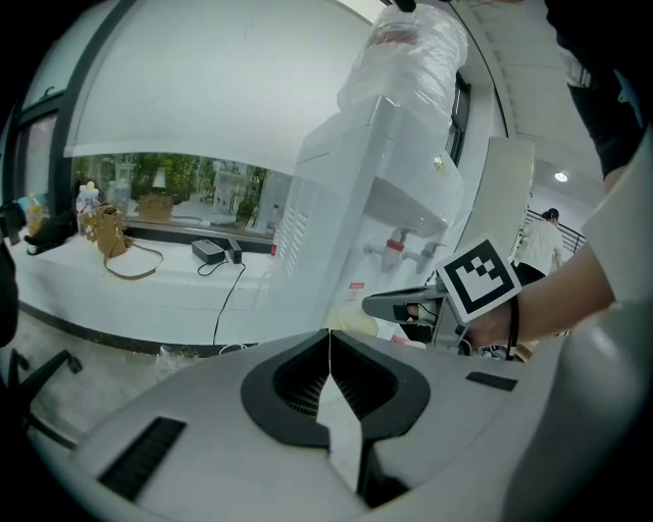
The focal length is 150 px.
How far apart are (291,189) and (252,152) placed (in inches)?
17.80

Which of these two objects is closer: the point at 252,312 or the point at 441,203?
the point at 441,203

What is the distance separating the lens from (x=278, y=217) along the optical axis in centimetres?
87.2

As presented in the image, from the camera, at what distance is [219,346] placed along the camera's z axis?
499 mm

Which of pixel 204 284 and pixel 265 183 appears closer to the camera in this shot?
pixel 204 284

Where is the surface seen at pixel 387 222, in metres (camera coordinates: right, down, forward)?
(0.100, -0.062, 0.242)

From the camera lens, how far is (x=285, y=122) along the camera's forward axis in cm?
56.3

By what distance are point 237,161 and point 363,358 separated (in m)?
0.823

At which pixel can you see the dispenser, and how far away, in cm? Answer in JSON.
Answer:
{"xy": [358, 204], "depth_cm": 16.3}

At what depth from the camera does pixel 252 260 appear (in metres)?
0.619

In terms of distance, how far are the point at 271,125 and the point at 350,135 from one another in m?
0.665

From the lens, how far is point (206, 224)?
665mm

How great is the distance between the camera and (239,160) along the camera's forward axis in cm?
56.5

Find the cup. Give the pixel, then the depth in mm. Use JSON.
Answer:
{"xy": [351, 324], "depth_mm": 268}

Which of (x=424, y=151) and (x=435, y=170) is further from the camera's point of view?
(x=435, y=170)

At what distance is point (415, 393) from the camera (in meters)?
0.044

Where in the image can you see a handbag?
(116, 244)

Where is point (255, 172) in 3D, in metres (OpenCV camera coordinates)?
(-0.356, -0.437, 0.668)

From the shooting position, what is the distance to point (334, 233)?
17.5 cm

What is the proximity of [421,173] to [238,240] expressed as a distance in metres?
0.726
